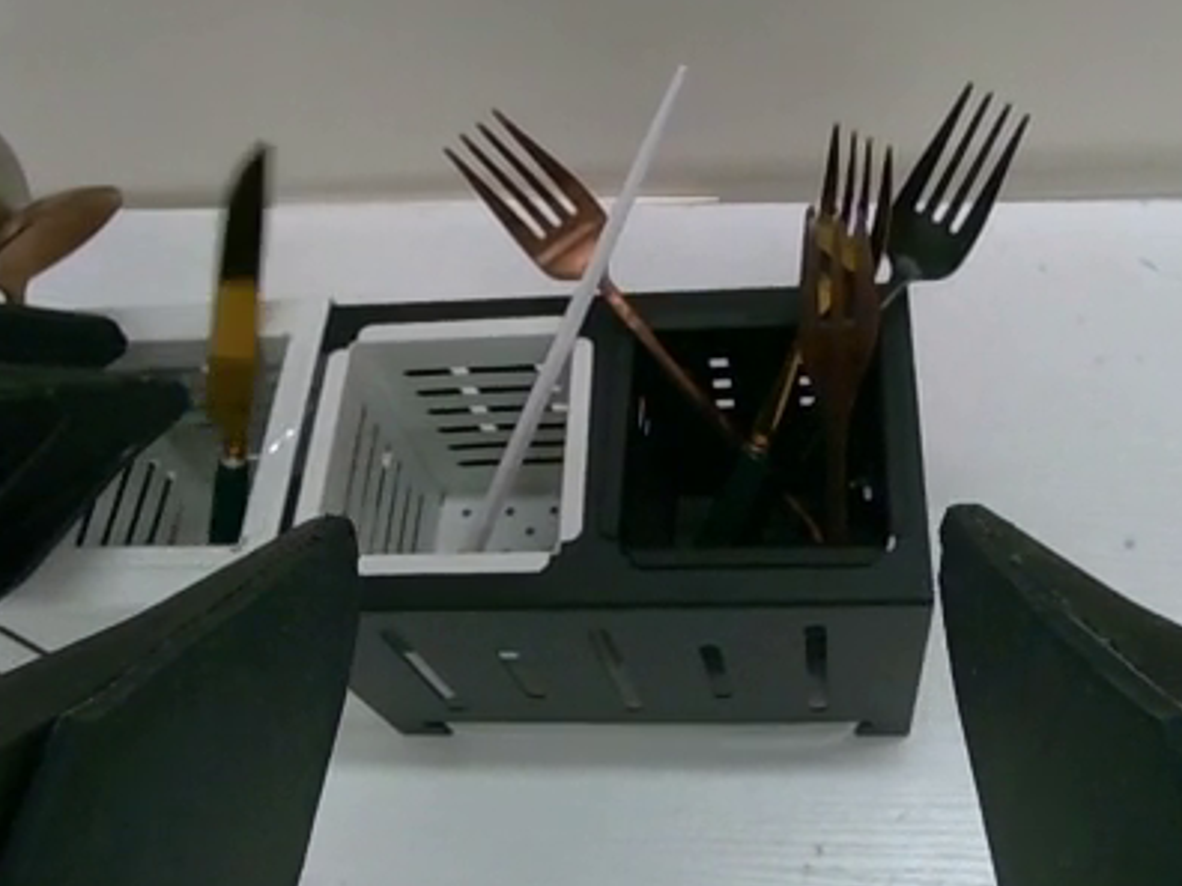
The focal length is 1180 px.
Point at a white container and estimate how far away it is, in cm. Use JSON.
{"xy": [422, 404], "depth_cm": 40.3}
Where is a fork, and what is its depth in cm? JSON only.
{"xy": [840, 323], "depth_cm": 34.8}
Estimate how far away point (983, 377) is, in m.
0.50
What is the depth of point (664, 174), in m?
0.57
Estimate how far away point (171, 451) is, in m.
0.44
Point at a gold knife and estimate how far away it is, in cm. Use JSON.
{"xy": [237, 299], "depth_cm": 37.7}
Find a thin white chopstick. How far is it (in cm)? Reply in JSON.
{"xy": [586, 284], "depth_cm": 35.4}
